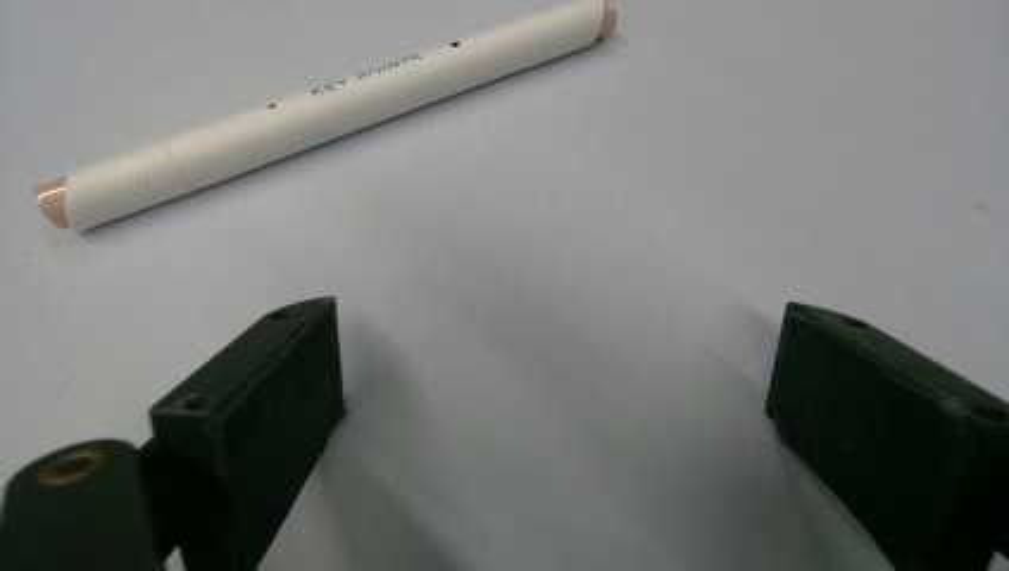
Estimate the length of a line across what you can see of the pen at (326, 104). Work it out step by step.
Actual size: about 1.2 cm
Opposite edges: (320, 87), (337, 136)
Apparent size = sqrt((337 - 320)^2 + (136 - 87)^2) = 52 px
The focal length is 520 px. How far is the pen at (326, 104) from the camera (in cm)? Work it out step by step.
Depth = focal length * actual size / apparent size = 520 * 1.2 / 52 = 12.0 cm
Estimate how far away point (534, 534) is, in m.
0.091
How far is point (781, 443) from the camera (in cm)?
9.9
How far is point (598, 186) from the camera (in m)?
0.127
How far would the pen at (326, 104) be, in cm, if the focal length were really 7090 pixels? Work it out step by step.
Depth = focal length * actual size / apparent size = 7090 * 1.2 / 52 = 163.6 cm
